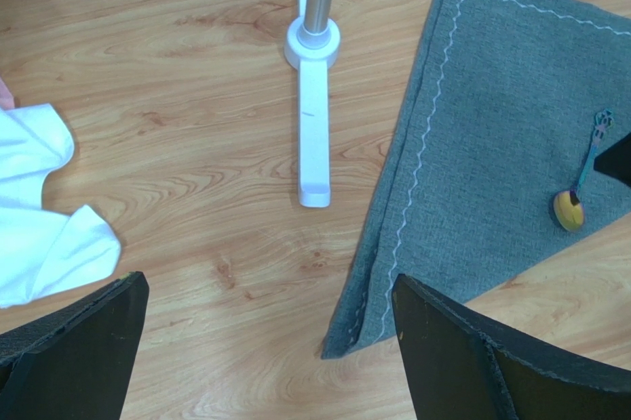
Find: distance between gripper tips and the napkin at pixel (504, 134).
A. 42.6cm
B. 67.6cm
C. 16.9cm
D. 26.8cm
A
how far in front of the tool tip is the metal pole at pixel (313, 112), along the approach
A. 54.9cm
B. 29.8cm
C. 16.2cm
B
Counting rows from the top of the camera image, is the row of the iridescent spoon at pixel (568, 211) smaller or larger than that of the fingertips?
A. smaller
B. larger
A
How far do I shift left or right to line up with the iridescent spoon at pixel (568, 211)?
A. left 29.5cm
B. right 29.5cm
B
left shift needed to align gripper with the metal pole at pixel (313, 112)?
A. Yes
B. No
B
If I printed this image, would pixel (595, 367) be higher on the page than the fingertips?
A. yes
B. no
B
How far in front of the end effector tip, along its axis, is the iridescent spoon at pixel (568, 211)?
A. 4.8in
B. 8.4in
B
